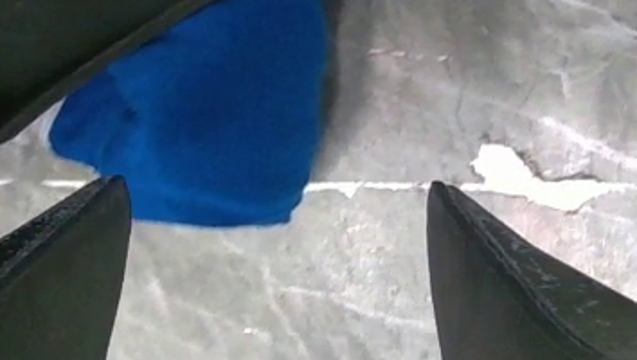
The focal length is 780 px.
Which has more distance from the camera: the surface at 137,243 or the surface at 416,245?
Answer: surface at 137,243
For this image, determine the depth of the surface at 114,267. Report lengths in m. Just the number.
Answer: 0.139
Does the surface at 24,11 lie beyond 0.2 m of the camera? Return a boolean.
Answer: false
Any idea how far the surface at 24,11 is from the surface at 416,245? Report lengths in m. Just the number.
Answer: 0.116
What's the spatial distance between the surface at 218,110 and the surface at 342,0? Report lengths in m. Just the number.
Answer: 0.044
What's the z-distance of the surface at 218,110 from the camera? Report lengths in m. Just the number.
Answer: 0.177
